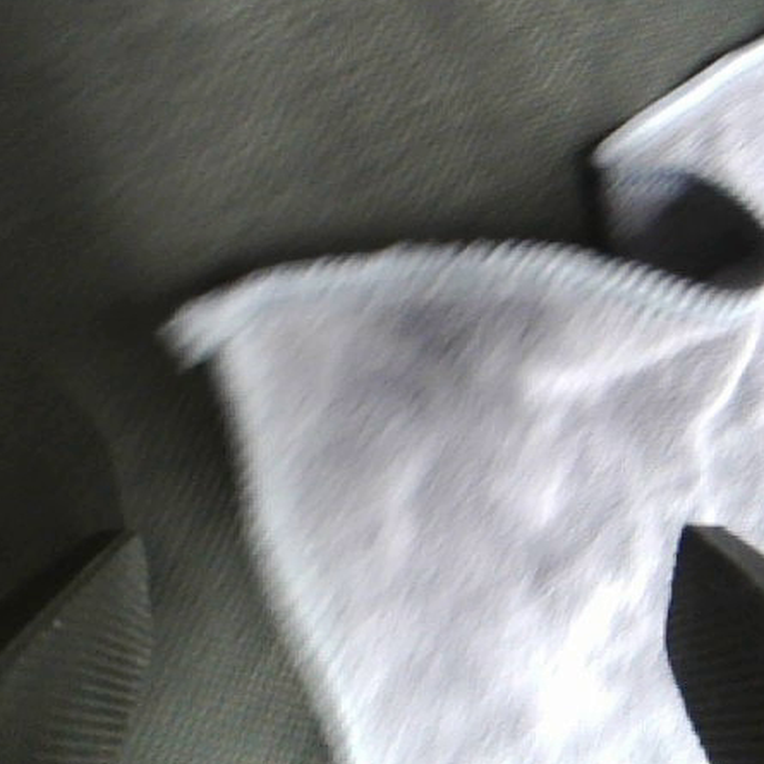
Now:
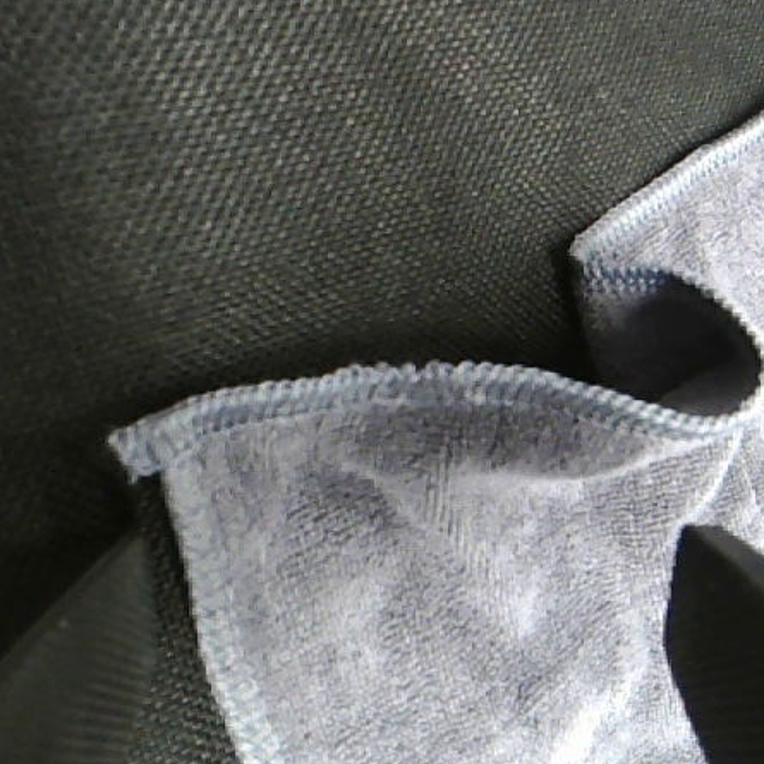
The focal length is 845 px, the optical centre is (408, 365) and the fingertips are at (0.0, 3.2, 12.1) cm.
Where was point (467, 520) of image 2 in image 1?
[497, 409]
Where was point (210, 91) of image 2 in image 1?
out of view
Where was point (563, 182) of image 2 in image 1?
[591, 88]
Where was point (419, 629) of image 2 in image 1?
[448, 511]
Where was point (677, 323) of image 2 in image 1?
[699, 223]
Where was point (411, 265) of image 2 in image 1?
[443, 165]
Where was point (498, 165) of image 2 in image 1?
[527, 68]
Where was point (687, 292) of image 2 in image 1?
[710, 192]
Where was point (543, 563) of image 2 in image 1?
[566, 457]
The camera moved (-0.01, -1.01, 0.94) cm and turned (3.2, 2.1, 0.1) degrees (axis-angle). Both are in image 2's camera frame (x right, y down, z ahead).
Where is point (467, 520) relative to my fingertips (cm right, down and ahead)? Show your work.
Match in image 1: (497, 409)
Lens distortion: small
With the camera's turn undone = (497, 409) rotated by (-3.2, -2.1, -0.1) degrees = (466, 456)
Parallax in y = 456 - 520 = -64 px
Pixels from centre = 456 - 365 = 91 px
Depth = (focal length * move down - pixels from centre * move ahead) / parallax = (845 * (-1.01) - 91 * 0.94) / (-64) = (-853.45 - 85.54) / (-64) = -938.99 / (-64) = 14.7 cm
Right of the camera = (x - centre x) * depth / focal length = (467 - 408) * 14.7 / 845 = 1.0 cm
Down from the camera = (y - centre y) * depth / focal length = (520 - 365) * 14.7 / 845 = 2.7 cm
From the fingertips = (right, down, depth) - fingertips = (1.0, 2.7, 14.7) - (0.0, 3.2, 12.1) = (1.0, -0.5, 2.6) cm
Between the fingers? no
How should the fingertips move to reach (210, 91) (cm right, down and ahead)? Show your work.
Match in image 1: out of view, so can't triangulate
Estimated depth: about 12.1 cm
Right of the camera = (x - centre x) * depth / focal length = (210 - 408) * 12.1 / 845 = -2.8 cm
Down from the camera = (y - centre y) * depth / focal length = (91 - 365) * 12.1 / 845 = -3.9 cm
From the fingertips = (right, down, depth) - fingertips = (-2.8, -3.9, 12.1) - (0.0, 3.2, 12.1) = (-2.8, -7.1, 0.0) cm
Between the fingers? no
